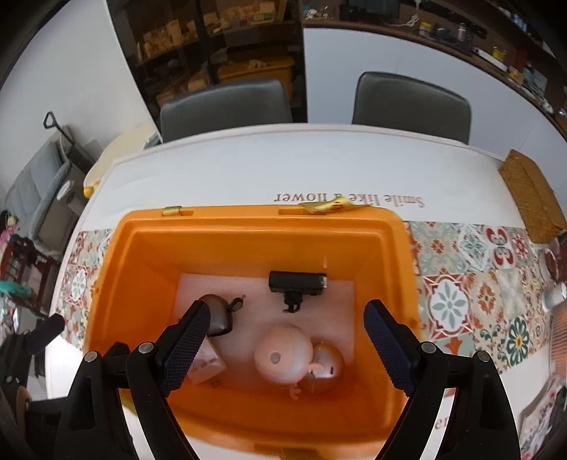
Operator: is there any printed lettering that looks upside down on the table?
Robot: yes, some lettering on the white tabletop appears upside down.
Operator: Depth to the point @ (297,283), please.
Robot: 255 millimeters
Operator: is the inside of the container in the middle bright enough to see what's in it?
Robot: yes, it's lit well enough to make out the things inside.
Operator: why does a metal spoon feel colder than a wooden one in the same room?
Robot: metal conducts heat away from your hand faster than wood does.
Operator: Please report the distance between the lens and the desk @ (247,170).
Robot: 423 millimeters
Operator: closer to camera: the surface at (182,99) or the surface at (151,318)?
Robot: The surface at (151,318)
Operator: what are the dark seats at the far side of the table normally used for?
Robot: sitting on
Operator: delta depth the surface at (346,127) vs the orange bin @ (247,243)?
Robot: 266 millimeters
